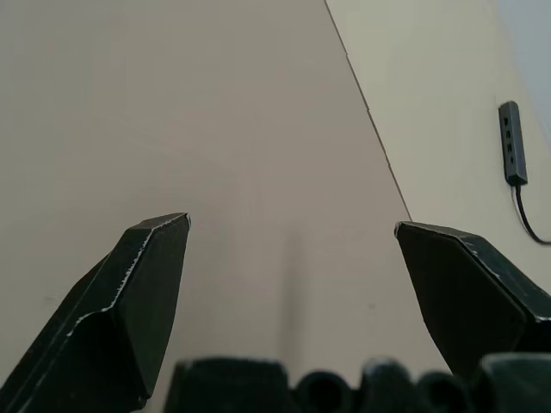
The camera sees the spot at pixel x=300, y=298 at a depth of 19.2 centimeters.
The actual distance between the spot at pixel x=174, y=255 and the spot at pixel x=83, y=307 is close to 3.2 centimeters.
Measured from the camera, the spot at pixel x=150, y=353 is 6.8 centimeters away.
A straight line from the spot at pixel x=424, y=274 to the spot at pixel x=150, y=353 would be 6.7 centimeters long.
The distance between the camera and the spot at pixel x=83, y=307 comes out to 5.6 centimeters.
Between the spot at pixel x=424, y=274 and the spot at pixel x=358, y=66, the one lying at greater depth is the spot at pixel x=358, y=66.
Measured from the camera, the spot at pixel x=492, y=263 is 6.6 centimeters away.
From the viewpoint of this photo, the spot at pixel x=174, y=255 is 8.7 centimeters away.
